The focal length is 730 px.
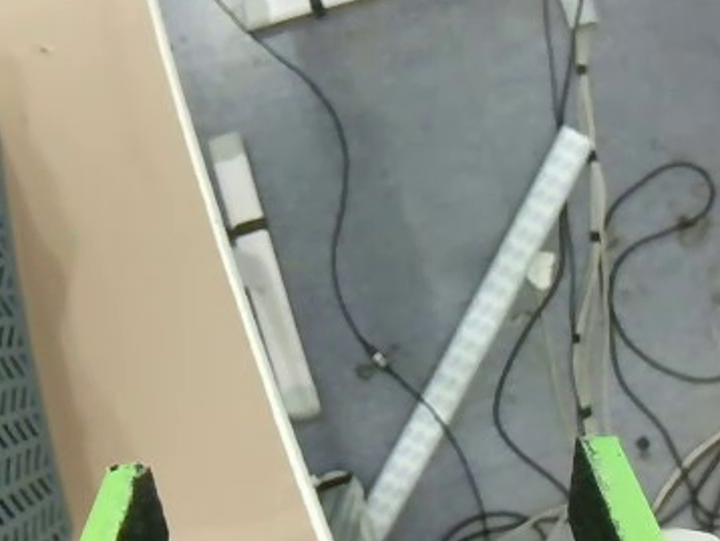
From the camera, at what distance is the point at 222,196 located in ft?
4.185

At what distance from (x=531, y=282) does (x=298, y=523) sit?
0.933 meters

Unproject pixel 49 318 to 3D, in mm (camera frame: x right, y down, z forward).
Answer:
(-182, 28, 403)

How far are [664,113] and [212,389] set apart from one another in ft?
3.678

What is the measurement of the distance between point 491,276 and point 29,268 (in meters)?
0.944

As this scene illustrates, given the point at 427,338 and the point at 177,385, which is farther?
the point at 427,338

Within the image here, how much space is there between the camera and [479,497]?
49.17 inches

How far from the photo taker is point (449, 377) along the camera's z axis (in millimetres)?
1247

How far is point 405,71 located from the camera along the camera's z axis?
128.3 cm

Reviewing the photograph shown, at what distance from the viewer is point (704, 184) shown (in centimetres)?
123.7

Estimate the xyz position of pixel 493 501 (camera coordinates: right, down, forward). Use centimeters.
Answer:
(23.5, 41.2, 124.6)

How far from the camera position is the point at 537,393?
1246mm

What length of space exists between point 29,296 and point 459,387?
3.077 feet

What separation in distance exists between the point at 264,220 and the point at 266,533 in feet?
3.027

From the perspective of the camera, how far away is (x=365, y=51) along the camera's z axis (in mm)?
1290

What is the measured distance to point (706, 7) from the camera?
49.04 inches

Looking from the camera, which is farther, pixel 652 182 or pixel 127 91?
pixel 652 182

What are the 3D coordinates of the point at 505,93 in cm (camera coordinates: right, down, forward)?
(25.9, -31.8, 126.9)

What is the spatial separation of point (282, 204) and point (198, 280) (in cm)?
90.1

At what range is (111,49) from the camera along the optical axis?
1.333 ft

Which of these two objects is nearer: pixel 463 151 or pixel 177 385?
pixel 177 385
